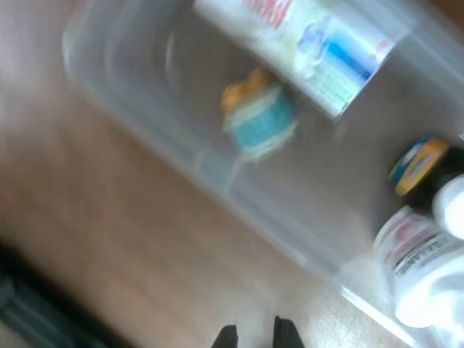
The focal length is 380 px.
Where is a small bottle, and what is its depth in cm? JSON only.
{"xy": [462, 195], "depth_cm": 18.9}
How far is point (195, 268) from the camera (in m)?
0.353
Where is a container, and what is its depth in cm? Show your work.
Pixel: (154, 64)
Opposite edges: (272, 240), (444, 23)
Span in the image = √((444 − 272)² + (240 − 23)²) = 277 px
Actual span ≈ 20.6 cm
Depth = focal length × actual span / span in the image = 380 × 20.6 / 277 = 28.3 cm
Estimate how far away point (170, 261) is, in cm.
35.4
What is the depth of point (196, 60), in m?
0.292
